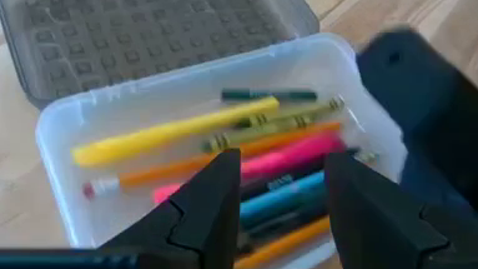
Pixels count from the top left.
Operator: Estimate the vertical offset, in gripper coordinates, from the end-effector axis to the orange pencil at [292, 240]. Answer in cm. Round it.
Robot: down: 11 centimeters
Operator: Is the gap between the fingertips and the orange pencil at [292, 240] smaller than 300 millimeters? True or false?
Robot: true
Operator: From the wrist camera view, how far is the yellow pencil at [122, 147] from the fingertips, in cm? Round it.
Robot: 17 centimeters
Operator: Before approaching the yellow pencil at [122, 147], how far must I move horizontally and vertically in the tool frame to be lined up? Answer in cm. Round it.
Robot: left: 9 centimeters, then down: 6 centimeters
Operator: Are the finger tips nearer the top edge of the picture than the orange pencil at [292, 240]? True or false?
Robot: true
